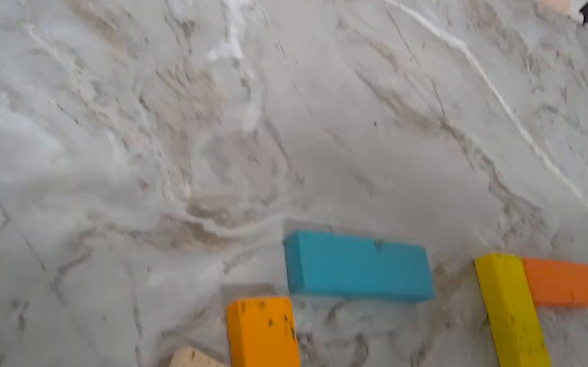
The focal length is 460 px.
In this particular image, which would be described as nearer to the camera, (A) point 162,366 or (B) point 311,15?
(A) point 162,366

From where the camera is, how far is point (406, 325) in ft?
0.878

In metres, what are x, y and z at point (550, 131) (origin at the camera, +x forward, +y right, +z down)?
(0.454, 0.227, -0.041)

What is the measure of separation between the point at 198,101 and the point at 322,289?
116 millimetres

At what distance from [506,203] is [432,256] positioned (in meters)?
0.103

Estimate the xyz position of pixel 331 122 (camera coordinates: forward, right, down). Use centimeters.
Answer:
(30.4, 2.2, -3.4)

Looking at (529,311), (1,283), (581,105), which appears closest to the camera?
(1,283)

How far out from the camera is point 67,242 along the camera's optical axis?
184 millimetres

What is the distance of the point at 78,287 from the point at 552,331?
316mm

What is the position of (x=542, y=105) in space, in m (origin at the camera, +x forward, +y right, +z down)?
(0.466, 0.225, -0.064)

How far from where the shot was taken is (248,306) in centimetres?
20.3

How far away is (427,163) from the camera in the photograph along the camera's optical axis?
1.111 feet

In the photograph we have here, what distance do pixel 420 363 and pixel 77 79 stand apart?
23.1 centimetres

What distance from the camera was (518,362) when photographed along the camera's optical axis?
286 millimetres

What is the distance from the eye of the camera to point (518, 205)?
37.8 cm

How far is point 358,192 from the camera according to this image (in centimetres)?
29.1

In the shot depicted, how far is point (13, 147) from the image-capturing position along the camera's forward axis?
0.189 m

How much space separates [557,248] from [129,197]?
1.093ft

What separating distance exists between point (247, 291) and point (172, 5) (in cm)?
16.3

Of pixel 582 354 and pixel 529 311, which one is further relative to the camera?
pixel 582 354

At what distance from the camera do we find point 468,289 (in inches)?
12.15

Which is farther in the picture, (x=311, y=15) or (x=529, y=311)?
(x=311, y=15)

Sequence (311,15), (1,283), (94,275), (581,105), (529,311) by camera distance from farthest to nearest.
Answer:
(581,105) > (311,15) > (529,311) > (94,275) > (1,283)
